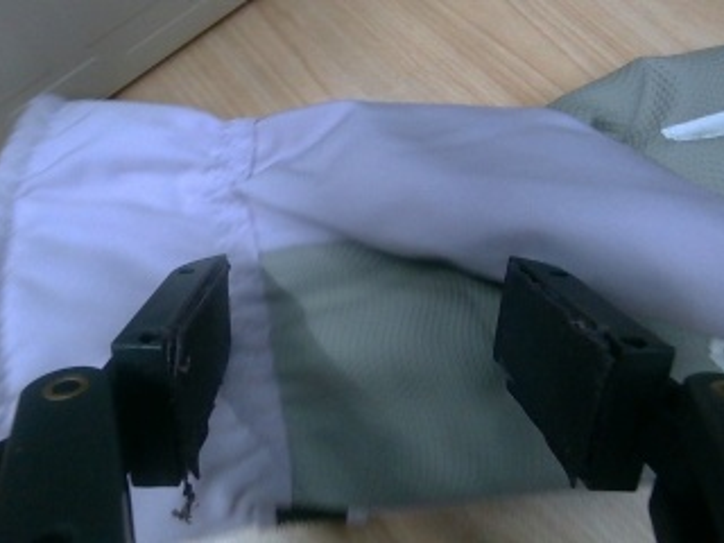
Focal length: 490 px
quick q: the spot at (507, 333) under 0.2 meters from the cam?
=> Yep.
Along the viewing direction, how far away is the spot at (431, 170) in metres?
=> 0.093 meters.
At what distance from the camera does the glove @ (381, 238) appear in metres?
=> 0.095 meters.
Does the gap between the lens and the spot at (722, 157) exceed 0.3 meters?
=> Nope.
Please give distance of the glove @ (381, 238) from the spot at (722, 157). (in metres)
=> 0.098 meters.
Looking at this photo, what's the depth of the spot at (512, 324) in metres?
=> 0.090 meters.
